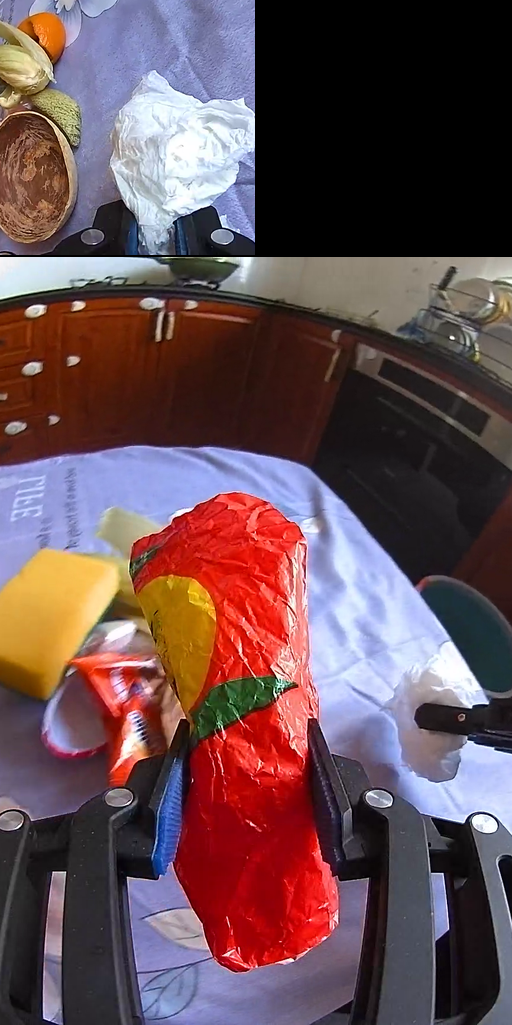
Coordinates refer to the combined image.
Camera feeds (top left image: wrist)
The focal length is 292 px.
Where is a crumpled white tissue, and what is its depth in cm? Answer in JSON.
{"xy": [179, 150], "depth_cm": 9.2}
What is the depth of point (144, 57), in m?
0.199
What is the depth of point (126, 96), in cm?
20.0
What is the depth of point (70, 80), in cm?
24.6
